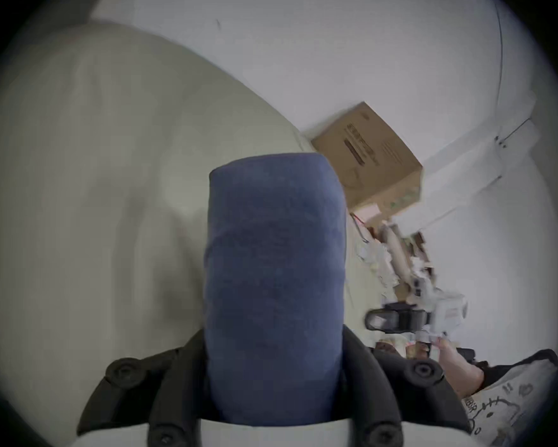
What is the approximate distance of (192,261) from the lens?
0.172 m

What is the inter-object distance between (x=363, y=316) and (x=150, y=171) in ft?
1.941

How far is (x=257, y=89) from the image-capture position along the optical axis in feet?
2.554

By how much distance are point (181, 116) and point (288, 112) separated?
0.885 m

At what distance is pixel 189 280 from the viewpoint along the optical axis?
16.0 cm

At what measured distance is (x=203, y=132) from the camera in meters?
0.293

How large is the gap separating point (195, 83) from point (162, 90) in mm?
159

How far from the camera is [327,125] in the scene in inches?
44.03

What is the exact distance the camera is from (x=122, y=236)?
0.124 meters

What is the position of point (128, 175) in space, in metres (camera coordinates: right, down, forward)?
(-0.166, -0.055, 0.149)

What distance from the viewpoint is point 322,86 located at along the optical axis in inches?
33.11

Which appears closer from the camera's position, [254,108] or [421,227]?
[254,108]

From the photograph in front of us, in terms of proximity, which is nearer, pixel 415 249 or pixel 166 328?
pixel 166 328

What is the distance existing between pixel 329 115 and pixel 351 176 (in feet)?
1.503

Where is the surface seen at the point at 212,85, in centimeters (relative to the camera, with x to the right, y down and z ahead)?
(-20.7, -44.2, 44.0)

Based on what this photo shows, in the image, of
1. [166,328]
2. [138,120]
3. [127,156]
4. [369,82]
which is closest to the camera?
[166,328]

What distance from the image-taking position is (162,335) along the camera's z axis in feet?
0.371

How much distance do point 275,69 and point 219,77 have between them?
0.340m

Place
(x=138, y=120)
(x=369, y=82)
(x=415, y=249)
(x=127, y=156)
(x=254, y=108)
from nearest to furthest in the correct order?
(x=127, y=156) → (x=138, y=120) → (x=254, y=108) → (x=369, y=82) → (x=415, y=249)

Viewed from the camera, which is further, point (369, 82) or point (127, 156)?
point (369, 82)

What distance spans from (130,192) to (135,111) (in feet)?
0.509

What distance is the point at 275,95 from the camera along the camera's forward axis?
2.759ft

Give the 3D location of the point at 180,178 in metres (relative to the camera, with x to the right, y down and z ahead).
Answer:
(-0.128, -0.060, 0.208)
